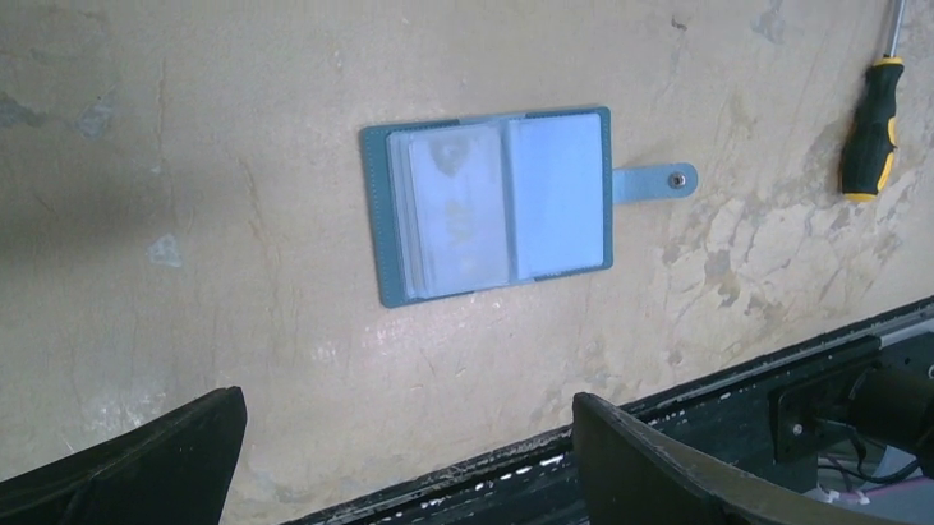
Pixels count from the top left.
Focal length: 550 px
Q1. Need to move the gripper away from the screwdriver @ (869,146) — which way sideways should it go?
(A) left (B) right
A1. A

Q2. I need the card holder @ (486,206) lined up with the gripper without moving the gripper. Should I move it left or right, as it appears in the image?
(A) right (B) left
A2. B

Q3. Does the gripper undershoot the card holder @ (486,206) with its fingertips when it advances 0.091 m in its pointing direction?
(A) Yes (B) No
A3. A

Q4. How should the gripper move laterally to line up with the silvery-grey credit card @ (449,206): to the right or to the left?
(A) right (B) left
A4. A

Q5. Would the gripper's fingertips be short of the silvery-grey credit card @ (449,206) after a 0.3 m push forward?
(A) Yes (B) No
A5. B

